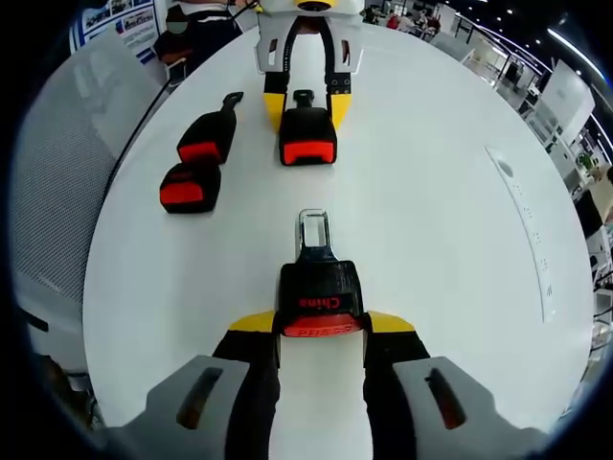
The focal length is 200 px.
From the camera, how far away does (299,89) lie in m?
0.243

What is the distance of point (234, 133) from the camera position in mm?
200

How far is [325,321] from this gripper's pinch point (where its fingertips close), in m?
0.020

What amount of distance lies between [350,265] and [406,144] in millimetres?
175

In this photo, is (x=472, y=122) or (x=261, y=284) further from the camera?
(x=472, y=122)

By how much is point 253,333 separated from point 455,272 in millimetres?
167

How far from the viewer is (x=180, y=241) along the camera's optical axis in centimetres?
14.5

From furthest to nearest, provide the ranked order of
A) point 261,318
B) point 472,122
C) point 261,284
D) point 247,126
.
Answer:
point 472,122
point 247,126
point 261,284
point 261,318

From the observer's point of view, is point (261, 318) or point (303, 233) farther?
point (303, 233)

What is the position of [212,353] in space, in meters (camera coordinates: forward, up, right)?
(0.110, -0.088, -0.072)

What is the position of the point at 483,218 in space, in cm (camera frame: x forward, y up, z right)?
(17.5, 1.0, 19.5)

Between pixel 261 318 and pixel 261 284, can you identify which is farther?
pixel 261 284

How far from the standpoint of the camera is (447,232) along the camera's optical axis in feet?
0.535

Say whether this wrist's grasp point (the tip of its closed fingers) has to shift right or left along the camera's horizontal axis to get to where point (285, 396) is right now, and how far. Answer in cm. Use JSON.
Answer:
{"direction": "left", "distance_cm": 2.3}

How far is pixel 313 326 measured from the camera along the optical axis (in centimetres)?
10.7

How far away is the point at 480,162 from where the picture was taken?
22.2cm

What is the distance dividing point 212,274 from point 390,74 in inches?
18.31

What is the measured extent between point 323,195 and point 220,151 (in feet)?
0.347

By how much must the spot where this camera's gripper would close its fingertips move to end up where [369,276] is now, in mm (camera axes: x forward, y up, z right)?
(17, 26, 36)

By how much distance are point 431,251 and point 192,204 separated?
0.204 metres

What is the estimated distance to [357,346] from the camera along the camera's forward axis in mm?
120

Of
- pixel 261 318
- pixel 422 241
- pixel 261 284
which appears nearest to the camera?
pixel 261 318

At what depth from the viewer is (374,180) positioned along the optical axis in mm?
183

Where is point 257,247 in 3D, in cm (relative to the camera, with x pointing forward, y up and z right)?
(14.8, -1.5, -4.3)

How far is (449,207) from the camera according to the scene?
0.176 m

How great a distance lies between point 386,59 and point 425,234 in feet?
1.630

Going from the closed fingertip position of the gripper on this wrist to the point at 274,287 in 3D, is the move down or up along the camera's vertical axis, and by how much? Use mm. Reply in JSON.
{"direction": "up", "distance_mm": 20}
